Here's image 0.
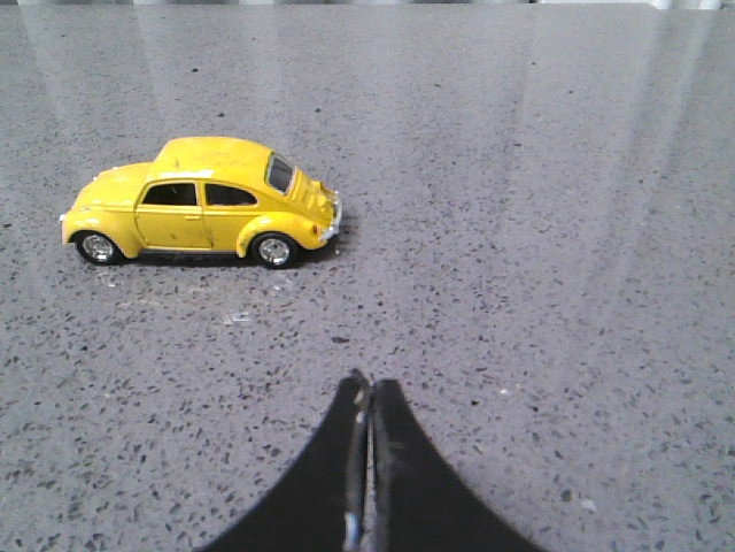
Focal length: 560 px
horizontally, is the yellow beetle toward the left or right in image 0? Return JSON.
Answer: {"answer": "left"}
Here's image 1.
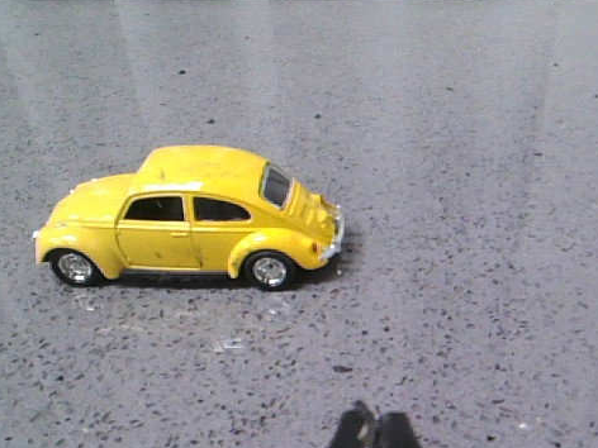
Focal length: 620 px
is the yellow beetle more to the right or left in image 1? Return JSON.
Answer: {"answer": "left"}
